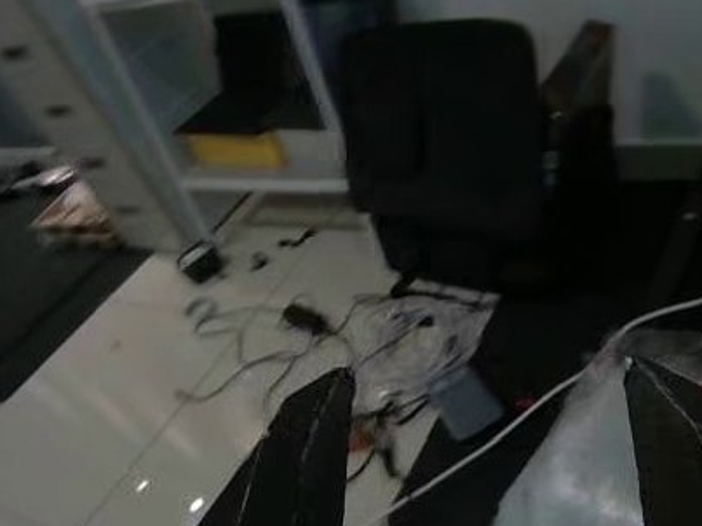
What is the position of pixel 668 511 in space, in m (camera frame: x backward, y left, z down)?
(-0.086, -0.041, 0.032)

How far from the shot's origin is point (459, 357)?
1163mm

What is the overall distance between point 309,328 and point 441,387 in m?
0.35

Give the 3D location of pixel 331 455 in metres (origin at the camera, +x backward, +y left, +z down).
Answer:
(-0.093, 0.002, 0.025)

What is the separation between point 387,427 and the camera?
112.2cm

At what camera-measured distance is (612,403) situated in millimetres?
739

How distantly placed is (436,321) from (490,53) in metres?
0.47

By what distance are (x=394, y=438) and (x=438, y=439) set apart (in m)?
0.08

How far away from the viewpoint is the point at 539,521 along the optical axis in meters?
0.72

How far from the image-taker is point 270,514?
0.08 meters

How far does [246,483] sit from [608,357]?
0.82 meters

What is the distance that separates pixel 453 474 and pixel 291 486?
3.194 feet

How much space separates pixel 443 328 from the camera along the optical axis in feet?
4.03

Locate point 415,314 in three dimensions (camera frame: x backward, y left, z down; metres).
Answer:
(-1.282, -0.120, 0.092)

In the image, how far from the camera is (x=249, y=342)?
141.6 centimetres

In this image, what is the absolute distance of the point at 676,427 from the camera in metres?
0.09

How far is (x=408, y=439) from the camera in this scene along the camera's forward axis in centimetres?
108.8
